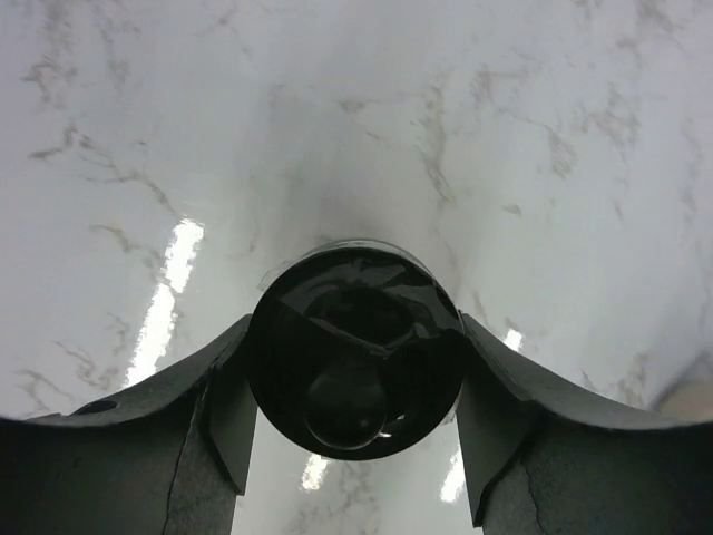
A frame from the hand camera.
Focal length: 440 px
Tell me if pixel <407, 401> is beyond 6.5cm from the camera. Return a boolean.
=> true
Pixel <482, 88> — depth (centimetres)?
=> 24.0cm
what is distance of pixel <445, 214> to the camera
Measure in centimetres.
=> 24.8cm
Estimate the distance from the camera to pixel <478, 401>. Measure in centimetres.
=> 11.0cm
need distance pixel <482, 88> to pixel <435, 285>
Measure in centimetres.
=> 16.3cm
Work out how far pixel <445, 214> is from pixel <41, 67>. Measure in centimetres.
=> 20.5cm
